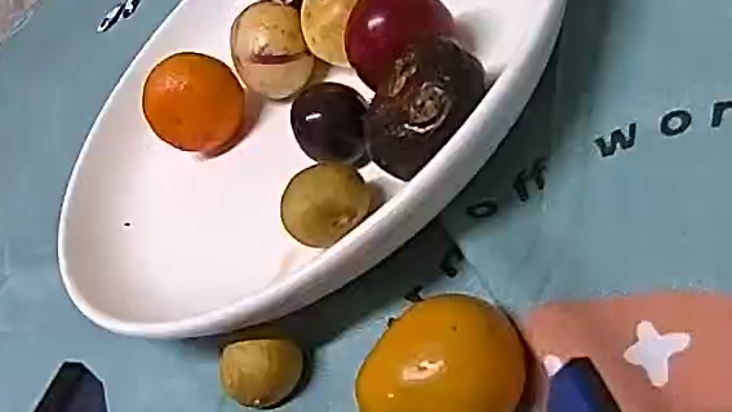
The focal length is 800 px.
* **the yellow-orange tomato at <187, 93>_width:** 2 inches
* **more remote of the white oval plate at <173, 244> and the yellow fruit at <446, 373>:** the white oval plate
